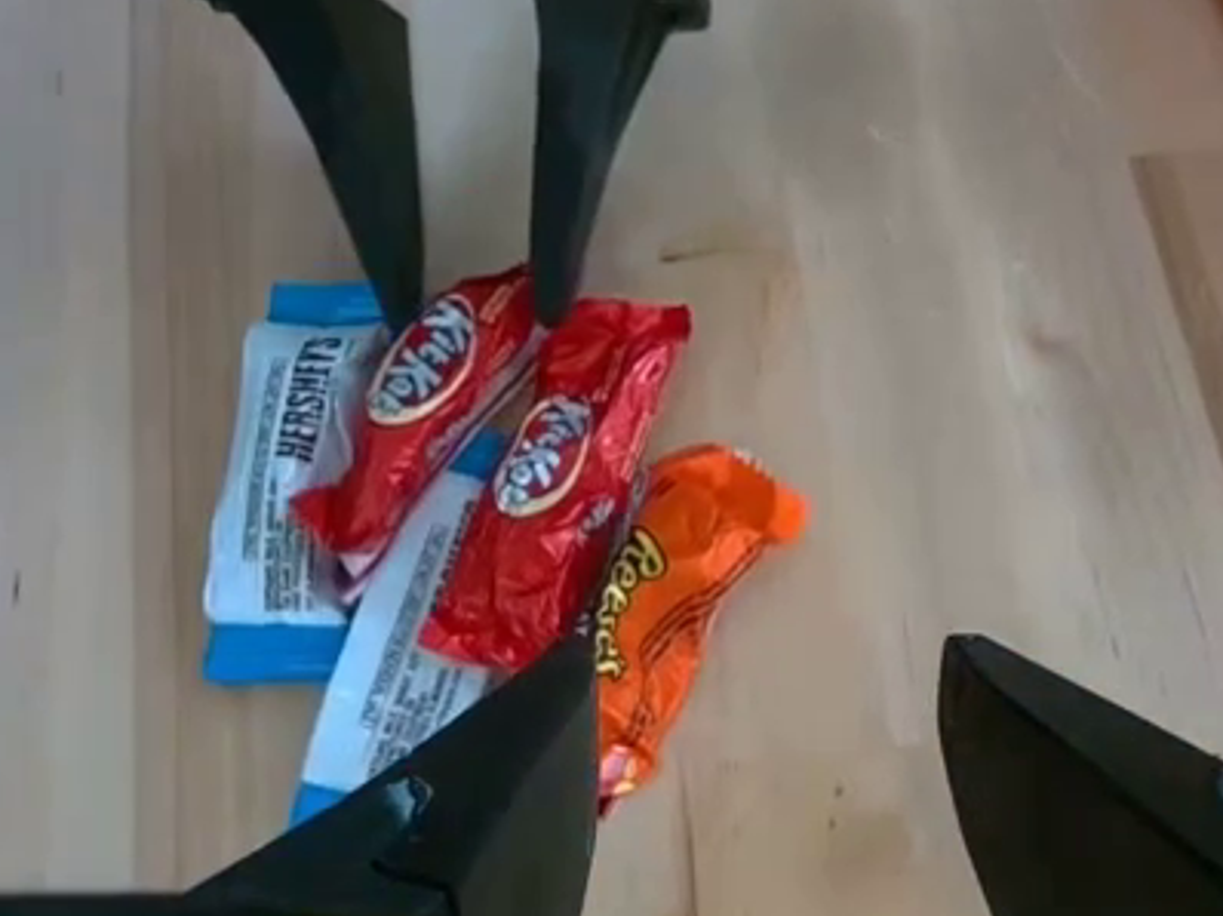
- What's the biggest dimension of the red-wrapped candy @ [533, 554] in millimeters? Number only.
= 86
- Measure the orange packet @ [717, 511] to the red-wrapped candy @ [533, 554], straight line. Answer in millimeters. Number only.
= 38
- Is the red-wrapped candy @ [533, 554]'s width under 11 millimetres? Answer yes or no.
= no
